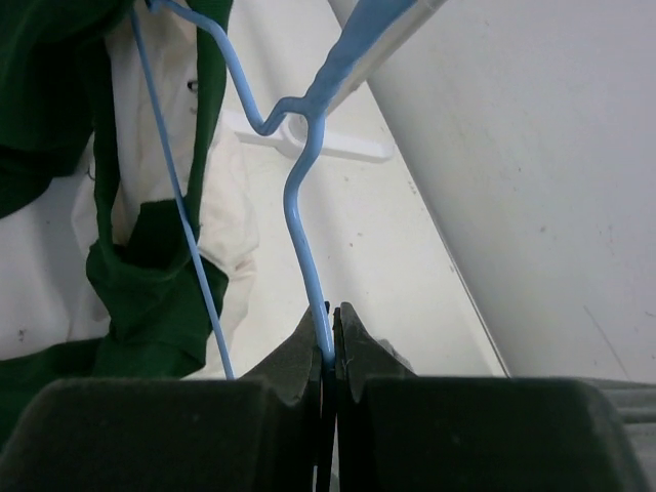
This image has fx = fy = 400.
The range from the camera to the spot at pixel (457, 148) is 70.0 cm.
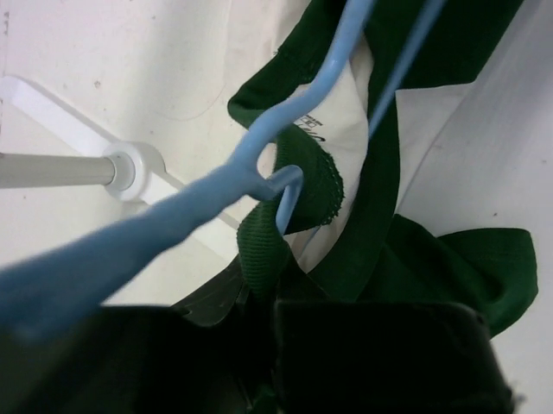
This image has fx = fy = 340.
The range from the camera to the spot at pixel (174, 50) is 30.7 cm.
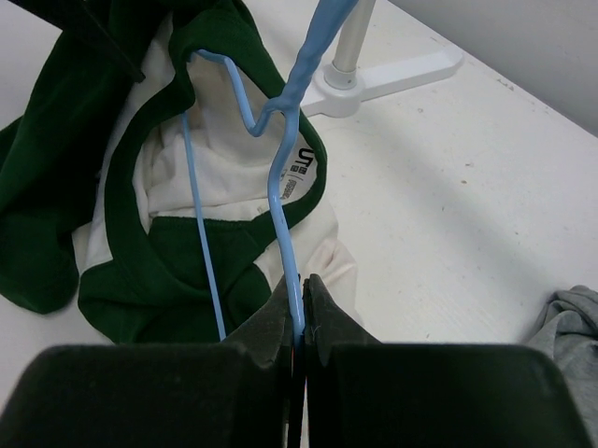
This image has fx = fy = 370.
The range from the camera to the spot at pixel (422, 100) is 44.0 cm.
